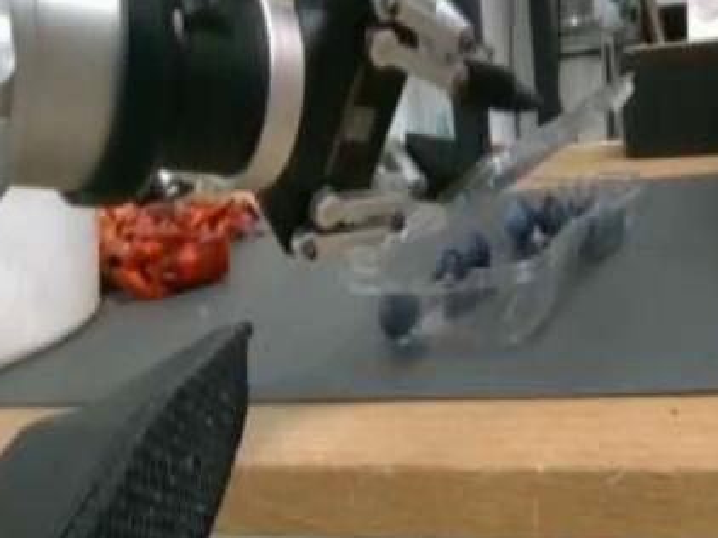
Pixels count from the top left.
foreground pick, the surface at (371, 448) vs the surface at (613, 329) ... the surface at (371, 448)
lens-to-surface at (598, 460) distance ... 0.26 meters
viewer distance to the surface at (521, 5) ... 1.43 meters
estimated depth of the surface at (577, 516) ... 0.26 meters
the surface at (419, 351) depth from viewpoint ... 0.38 meters
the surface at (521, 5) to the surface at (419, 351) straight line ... 1.14 meters
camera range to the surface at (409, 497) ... 0.29 meters
